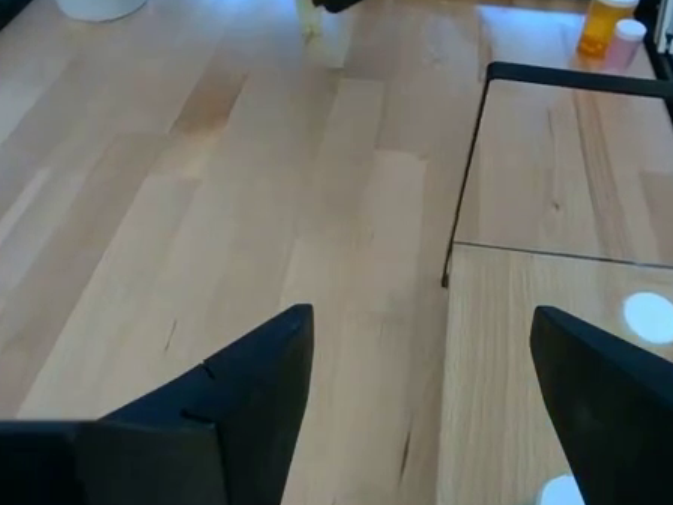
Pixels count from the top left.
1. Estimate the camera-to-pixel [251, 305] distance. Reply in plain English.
It's about 13.9 inches away.
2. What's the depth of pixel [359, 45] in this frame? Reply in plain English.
Pixel [359, 45] sits about 21.0 inches away.
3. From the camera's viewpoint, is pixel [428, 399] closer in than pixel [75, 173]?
yes
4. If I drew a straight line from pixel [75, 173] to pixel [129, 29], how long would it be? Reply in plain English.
About 8.9 inches apart.
